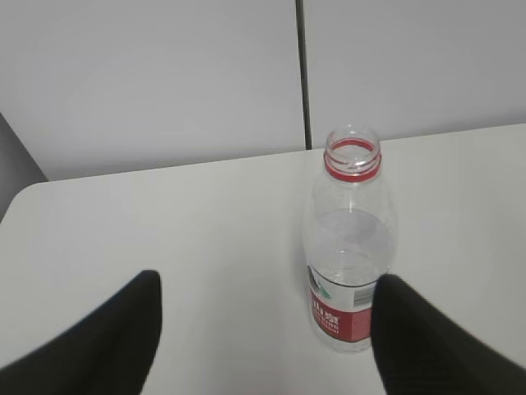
**Question:** How far would the fingers have to move in a straight line to touch the bottle near (350, 247) (millimetres)? Roughly is fine.
**Answer:** 137 mm

